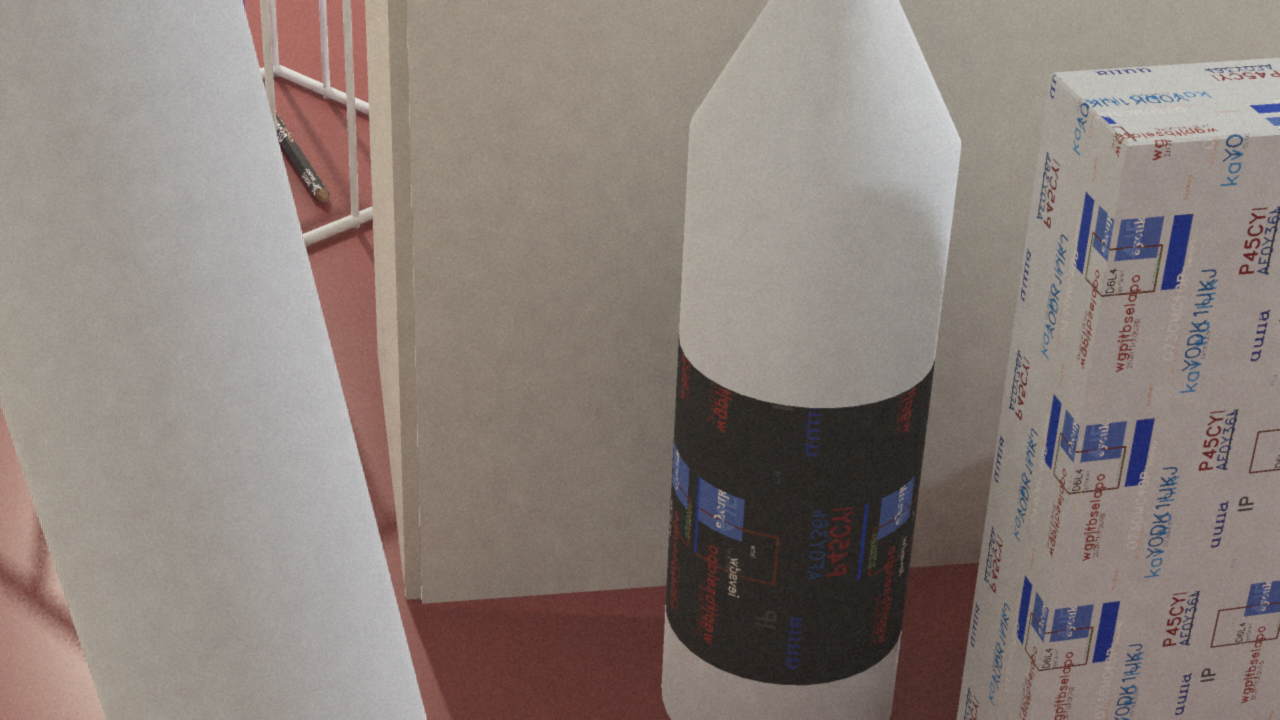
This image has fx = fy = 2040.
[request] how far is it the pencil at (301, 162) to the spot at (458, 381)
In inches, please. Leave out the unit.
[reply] 16.7
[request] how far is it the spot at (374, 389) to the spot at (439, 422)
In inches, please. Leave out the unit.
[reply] 7.5
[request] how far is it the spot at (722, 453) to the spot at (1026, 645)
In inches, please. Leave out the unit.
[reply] 4.6
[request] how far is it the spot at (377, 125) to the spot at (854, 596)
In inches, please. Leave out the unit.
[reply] 11.3
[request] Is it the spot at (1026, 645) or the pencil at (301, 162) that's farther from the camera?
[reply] pencil at (301, 162)
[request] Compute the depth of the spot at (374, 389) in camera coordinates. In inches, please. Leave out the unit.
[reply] 37.9
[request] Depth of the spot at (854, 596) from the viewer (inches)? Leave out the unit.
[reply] 27.8
